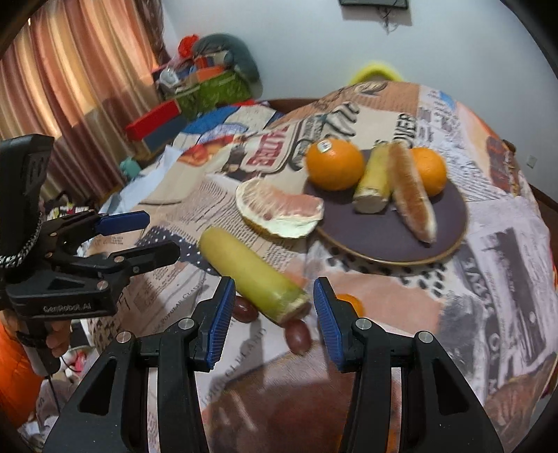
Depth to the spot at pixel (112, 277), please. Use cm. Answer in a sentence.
Along the camera's viewing axis, the spot at pixel (112, 277) is 9.8 centimetres out.

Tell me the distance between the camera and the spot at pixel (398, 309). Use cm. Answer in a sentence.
The camera is separated from the spot at pixel (398, 309) by 14.2 centimetres.

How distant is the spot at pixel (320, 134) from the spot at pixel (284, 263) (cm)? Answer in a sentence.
The 3D distance between the spot at pixel (284, 263) and the spot at pixel (320, 134) comes to 26.4 centimetres.

